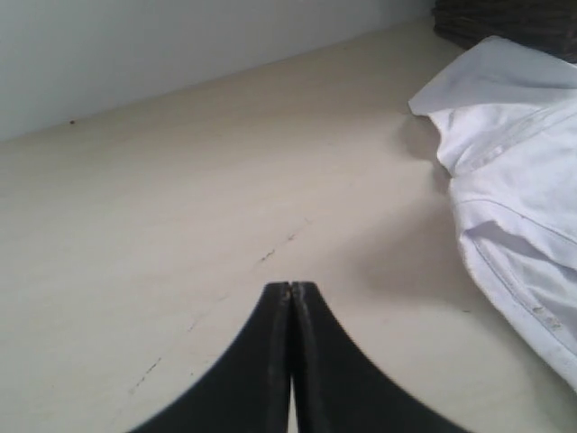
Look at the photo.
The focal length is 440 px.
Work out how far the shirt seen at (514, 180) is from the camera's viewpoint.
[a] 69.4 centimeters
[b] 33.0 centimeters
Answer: b
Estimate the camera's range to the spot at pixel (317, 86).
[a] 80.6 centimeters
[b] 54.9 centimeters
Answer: b
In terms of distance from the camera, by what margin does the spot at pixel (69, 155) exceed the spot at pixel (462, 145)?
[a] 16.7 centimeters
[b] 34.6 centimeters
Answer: a
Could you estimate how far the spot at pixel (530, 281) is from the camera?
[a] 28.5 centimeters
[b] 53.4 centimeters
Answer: a
